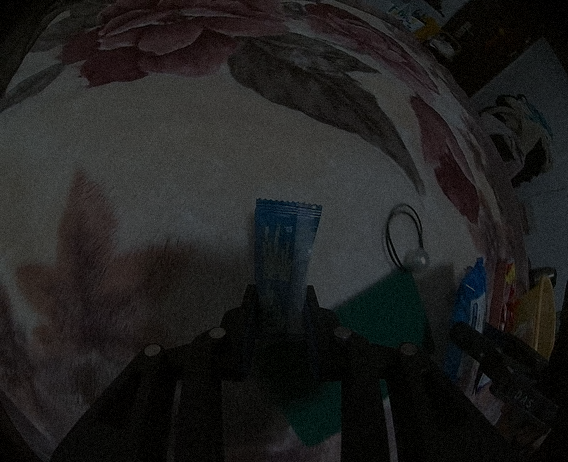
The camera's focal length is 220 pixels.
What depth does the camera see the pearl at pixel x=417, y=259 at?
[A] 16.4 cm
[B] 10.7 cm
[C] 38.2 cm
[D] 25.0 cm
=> A
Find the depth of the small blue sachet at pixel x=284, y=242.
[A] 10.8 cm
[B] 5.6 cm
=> A
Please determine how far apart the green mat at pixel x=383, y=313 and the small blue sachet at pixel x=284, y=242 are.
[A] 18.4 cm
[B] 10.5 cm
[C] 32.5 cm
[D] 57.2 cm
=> B
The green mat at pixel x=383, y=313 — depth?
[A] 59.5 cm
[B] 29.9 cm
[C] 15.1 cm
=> C
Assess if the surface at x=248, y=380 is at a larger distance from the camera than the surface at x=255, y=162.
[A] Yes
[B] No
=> B
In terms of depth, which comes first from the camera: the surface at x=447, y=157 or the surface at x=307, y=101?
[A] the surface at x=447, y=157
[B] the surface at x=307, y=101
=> B
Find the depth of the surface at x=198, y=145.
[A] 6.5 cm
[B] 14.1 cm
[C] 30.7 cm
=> B
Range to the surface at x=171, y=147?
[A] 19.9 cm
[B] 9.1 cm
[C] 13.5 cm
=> C
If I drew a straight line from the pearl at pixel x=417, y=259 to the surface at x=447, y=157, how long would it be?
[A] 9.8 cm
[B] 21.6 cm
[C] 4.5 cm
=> B
